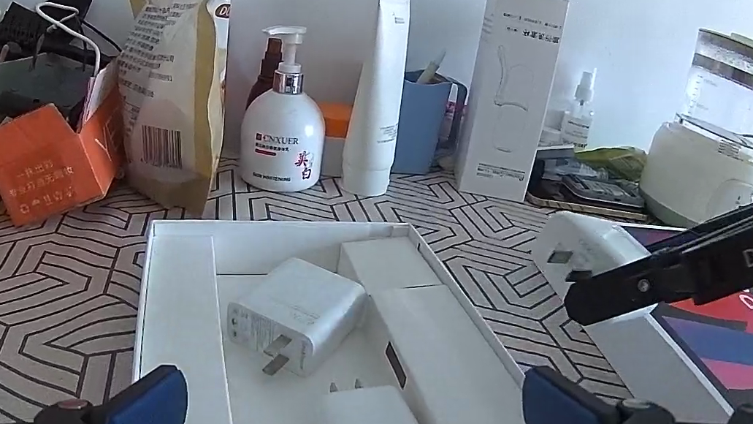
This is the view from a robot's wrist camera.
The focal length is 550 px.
Which is at less depth: the snack bag at (174,56) or the white plug adapter at (296,316)?
Answer:
Pretty sure it's the white plug adapter.
teleop here, will the white plug adapter at (296,316) fit between the pads at 70 millimetres open?
Answer:
yes
Depth comparison between the pump bottle at (282,129) and the orange box at (50,157): which is farther?
Answer:
The more distant is the pump bottle.
depth from camera for the kettle at (722,135)
(in mm) Roughly is fine.
Answer:
Roughly 492 millimetres from the viewpoint.
Which one is closer up, the white box at (174,290) or the tall white carton at (511,84)?
Answer:
The white box, by the look of it.
How far off is the white tube at (377,92) from whoever took this picture, in mm? Roughly is fine.
Answer:
Its depth is about 457 millimetres.
